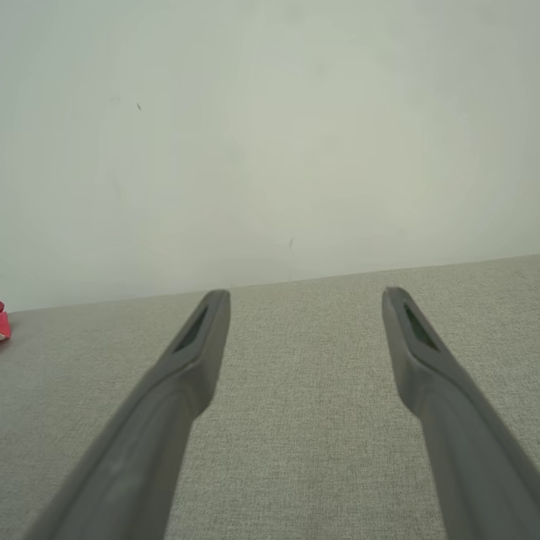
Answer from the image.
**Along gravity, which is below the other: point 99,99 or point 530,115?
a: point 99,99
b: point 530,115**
b

